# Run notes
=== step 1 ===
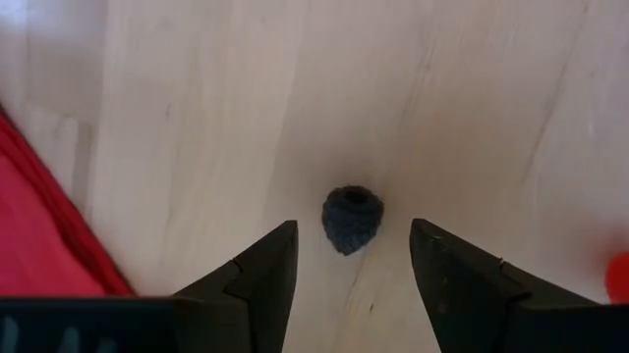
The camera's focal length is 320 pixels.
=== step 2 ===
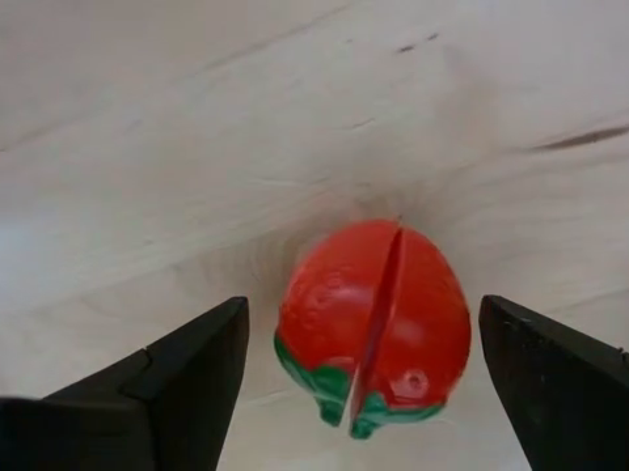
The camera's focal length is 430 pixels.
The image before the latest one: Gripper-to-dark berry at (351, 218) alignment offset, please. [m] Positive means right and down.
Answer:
[+0.002, -0.003]
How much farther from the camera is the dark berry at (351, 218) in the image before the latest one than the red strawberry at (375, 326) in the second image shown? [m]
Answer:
0.027
